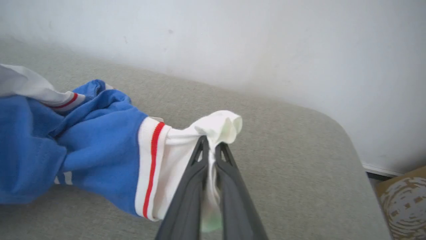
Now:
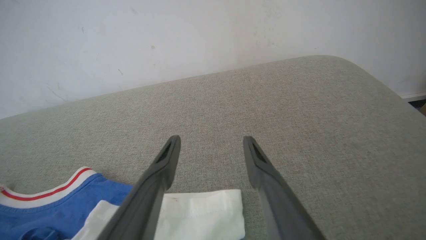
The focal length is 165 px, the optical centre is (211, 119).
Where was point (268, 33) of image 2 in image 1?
[289, 71]
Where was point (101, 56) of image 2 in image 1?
[110, 15]
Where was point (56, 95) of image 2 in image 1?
[44, 32]
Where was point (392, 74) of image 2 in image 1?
[372, 148]
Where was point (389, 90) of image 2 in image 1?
[367, 185]
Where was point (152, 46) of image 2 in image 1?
[170, 31]
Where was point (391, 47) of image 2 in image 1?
[384, 128]
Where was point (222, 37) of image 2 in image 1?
[245, 55]
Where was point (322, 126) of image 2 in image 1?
[300, 205]
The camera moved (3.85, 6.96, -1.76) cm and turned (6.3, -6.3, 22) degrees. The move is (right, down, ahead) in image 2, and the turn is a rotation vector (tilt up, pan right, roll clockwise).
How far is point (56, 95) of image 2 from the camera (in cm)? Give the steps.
Match in image 1: (44, 32)
Lens distortion: too large to triangulate
Estimated depth ≈ 53.1 cm
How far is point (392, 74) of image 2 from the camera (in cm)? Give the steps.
Match in image 1: (372, 148)
Lens distortion: too large to triangulate
Estimated depth ≈ 49.3 cm
